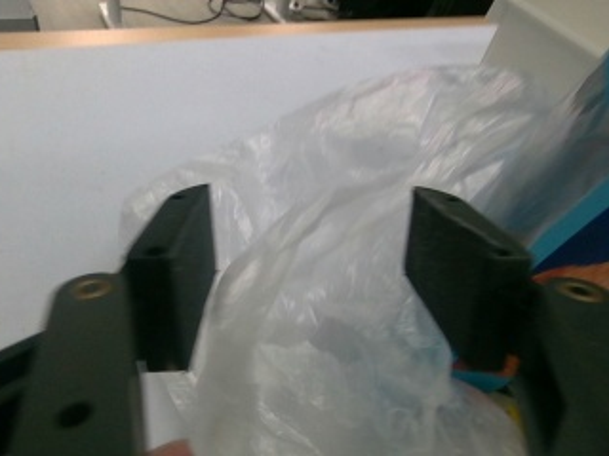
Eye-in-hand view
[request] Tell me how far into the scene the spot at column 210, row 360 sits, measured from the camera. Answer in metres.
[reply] Approx. 0.168 metres.
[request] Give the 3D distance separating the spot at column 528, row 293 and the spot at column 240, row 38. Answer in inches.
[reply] Approx. 14.4 inches.
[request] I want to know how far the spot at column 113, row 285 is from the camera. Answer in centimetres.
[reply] Approx. 7.2 centimetres.
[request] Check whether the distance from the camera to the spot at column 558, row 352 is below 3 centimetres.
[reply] No.
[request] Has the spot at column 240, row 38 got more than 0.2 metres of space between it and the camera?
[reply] Yes.
